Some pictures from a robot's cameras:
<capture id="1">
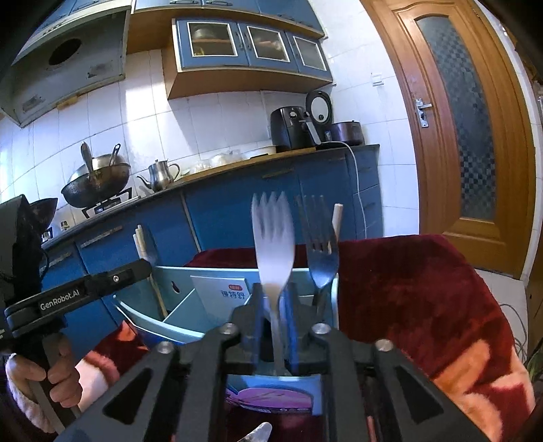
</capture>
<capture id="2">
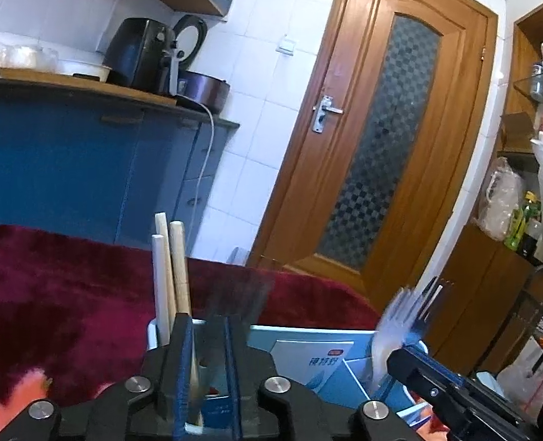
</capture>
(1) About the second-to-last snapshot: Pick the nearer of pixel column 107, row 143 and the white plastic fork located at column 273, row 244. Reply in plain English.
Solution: The white plastic fork located at column 273, row 244, by the look of it.
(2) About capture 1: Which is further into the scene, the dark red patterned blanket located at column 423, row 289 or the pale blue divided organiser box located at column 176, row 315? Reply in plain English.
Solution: The dark red patterned blanket sits farther back.
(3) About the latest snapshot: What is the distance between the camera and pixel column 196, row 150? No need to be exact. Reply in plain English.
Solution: Close to 46 inches.
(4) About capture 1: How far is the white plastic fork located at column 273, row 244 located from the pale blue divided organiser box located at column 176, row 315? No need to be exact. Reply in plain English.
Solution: Looks like 4 inches.
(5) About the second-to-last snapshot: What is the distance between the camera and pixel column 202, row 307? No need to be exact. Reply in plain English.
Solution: 7 inches.
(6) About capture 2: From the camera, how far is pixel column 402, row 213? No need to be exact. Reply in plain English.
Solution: 57 inches or so.
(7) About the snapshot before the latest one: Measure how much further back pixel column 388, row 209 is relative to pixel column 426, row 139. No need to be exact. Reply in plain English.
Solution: About 18 inches further away.
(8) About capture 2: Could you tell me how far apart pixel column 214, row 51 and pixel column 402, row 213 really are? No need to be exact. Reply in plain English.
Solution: About 47 inches.
